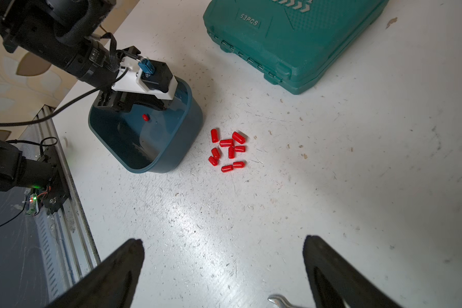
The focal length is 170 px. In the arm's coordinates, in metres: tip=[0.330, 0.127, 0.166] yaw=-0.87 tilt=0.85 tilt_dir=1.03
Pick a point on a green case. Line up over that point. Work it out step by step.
Green case: at (290, 36)
Spot straight below the gripper: (261, 229)
Offset right in the picture ~ 0.064 m
Offset up in the picture ~ 0.238 m
Picture right, in the arm's axes = (cos(yaw), sin(yaw)) = (cos(-0.87), sin(-0.87)) = (0.645, -0.764)
Picture up, in the arm's axes = (-sin(yaw), cos(yaw)) = (0.764, 0.645)
Move = offset right * picture right + offset up * picture up = 0.064 * (0.645, -0.764) + 0.238 * (0.764, 0.645) = (0.223, 0.105) m
New position = tip + move = (0.330, 0.127) + (0.223, 0.105) = (0.553, 0.232) m
Distance to move = sqrt(0.223**2 + 0.105**2) = 0.246 m
Lined up before moving (within 0.02 m)? 0.246 >= 0.02, so no
